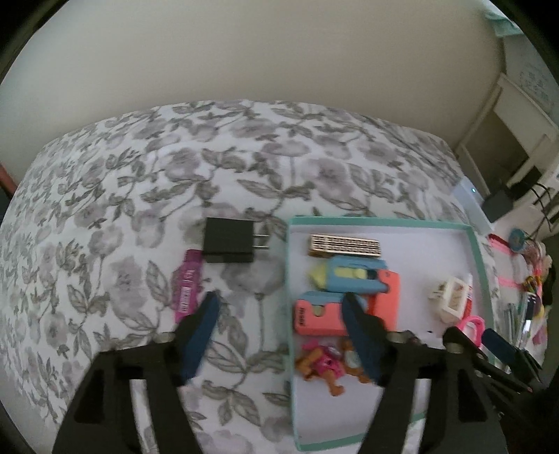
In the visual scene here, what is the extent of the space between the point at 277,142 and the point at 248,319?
0.252 m

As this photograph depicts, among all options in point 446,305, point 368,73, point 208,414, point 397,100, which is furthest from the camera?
point 397,100

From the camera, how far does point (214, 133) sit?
31.1 centimetres

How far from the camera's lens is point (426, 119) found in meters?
0.375

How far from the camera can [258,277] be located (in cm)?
21.8

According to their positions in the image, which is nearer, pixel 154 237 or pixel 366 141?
pixel 154 237

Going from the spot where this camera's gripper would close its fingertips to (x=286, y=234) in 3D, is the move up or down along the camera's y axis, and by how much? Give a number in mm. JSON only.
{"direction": "up", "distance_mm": 41}

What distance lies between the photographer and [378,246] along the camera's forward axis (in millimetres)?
222

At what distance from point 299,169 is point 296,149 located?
0.046 metres

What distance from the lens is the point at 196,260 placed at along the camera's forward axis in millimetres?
211

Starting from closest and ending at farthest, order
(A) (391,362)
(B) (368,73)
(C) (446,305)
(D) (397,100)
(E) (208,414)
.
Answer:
(A) (391,362), (E) (208,414), (C) (446,305), (B) (368,73), (D) (397,100)

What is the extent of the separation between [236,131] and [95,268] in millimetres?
295

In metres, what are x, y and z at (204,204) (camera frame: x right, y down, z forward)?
(-0.092, -0.043, 0.251)

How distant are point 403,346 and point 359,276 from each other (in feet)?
0.463

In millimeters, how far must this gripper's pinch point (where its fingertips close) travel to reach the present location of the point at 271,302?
83

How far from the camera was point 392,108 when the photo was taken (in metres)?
0.373

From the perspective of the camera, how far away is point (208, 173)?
268 millimetres

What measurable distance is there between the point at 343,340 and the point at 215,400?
0.140m

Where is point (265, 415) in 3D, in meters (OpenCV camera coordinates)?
(-0.013, 0.169, 0.157)

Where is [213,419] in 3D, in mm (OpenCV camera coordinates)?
(-65, 177, 150)

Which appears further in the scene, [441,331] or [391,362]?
[441,331]

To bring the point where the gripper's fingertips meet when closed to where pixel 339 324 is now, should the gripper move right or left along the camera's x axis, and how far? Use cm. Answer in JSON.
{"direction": "right", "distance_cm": 5.5}

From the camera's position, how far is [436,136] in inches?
16.01

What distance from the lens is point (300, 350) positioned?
183mm

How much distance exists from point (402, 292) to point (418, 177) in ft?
0.699

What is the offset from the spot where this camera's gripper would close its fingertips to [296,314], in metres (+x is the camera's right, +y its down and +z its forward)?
(0.016, 0.030, 0.051)

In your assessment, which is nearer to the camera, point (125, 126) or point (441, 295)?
point (441, 295)
